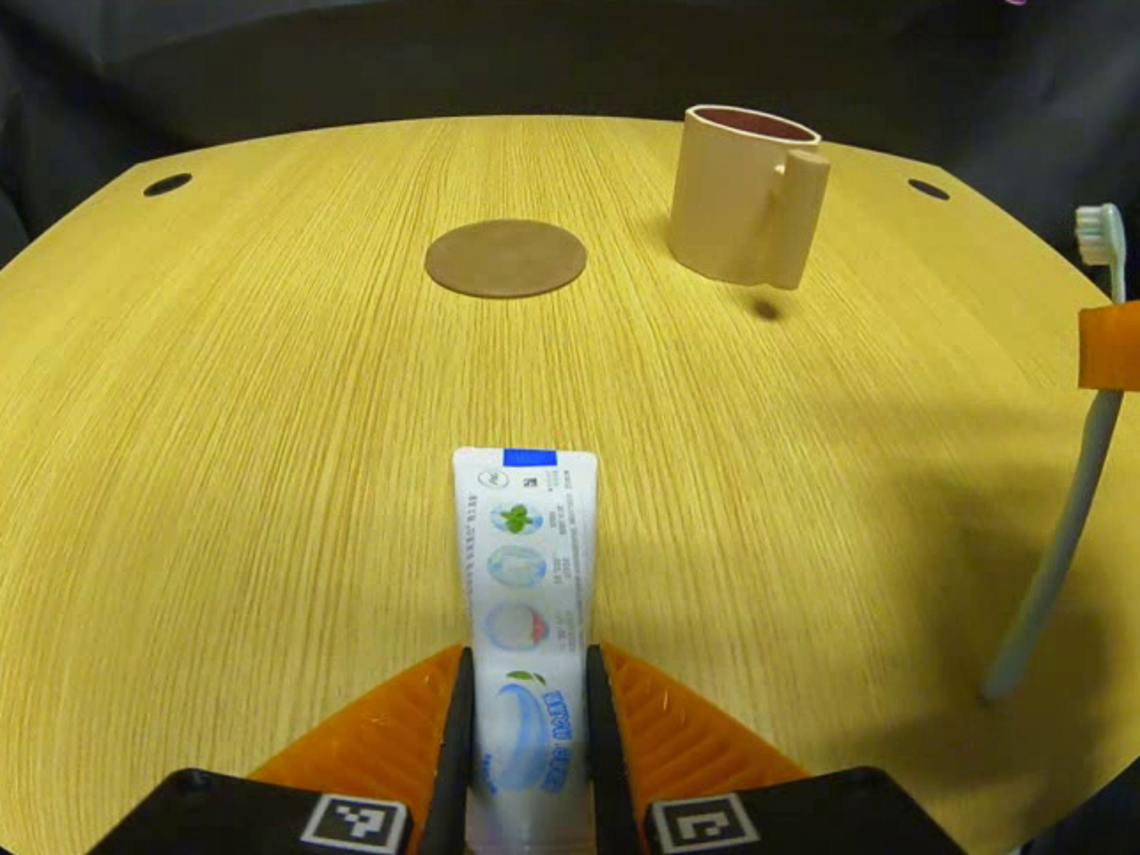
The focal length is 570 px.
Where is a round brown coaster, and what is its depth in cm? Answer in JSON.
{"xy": [503, 257], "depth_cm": 30.0}
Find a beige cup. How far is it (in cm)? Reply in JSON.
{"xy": [742, 202], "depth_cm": 24.9}
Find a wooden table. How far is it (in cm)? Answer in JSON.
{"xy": [123, 489], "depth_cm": 19.0}
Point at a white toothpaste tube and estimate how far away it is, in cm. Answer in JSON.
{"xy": [524, 577], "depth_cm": 13.8}
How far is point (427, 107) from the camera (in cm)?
50.3
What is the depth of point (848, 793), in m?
0.062
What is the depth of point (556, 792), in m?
0.110
